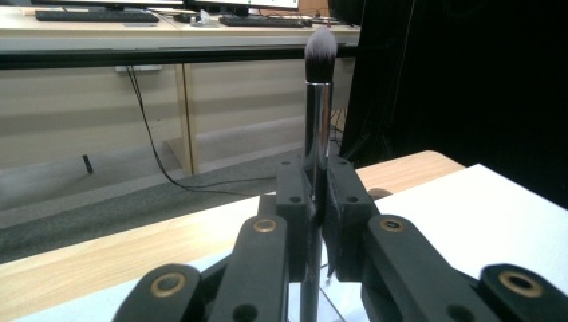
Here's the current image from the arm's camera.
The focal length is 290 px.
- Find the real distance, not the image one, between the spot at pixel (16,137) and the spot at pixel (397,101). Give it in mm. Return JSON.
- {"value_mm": 1603}
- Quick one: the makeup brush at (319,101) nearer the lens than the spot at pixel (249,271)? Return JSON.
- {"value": false}
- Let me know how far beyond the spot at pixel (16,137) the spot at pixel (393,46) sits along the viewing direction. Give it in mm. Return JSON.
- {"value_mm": 248}
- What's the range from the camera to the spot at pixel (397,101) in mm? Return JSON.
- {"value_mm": 1445}
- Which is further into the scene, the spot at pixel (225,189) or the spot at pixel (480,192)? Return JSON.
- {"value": "spot at pixel (225,189)"}
